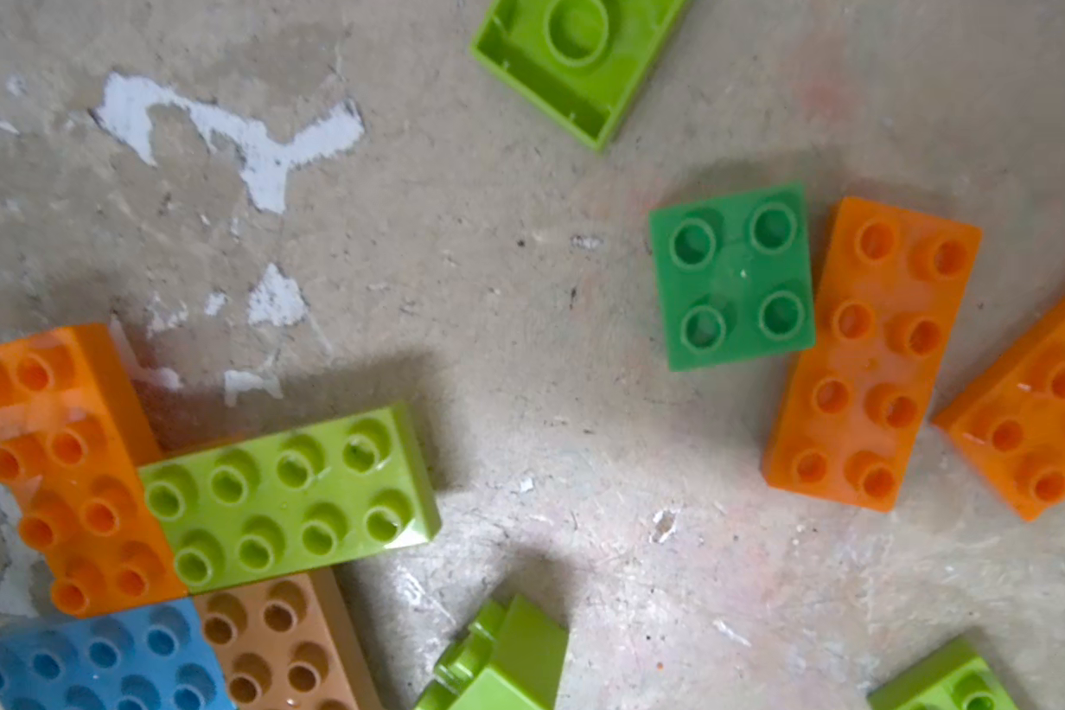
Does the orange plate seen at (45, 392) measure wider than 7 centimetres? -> no
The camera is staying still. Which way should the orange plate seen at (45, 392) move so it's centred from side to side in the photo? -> right
